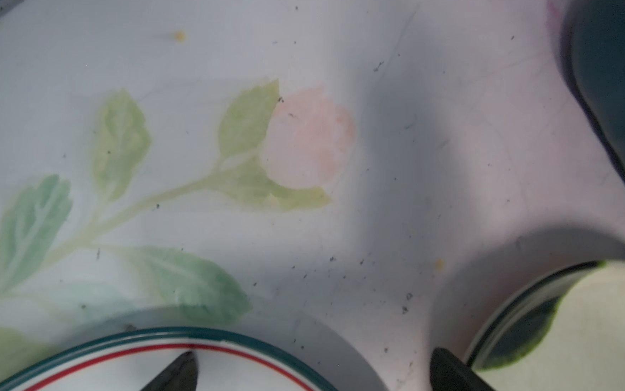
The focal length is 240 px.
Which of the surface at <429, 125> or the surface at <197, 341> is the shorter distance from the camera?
surface at <197, 341>
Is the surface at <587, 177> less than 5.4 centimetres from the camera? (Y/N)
N
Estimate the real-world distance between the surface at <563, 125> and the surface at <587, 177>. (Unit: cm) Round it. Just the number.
3
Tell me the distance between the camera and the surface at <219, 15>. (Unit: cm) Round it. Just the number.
12
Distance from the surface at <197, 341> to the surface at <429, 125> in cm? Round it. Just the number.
14
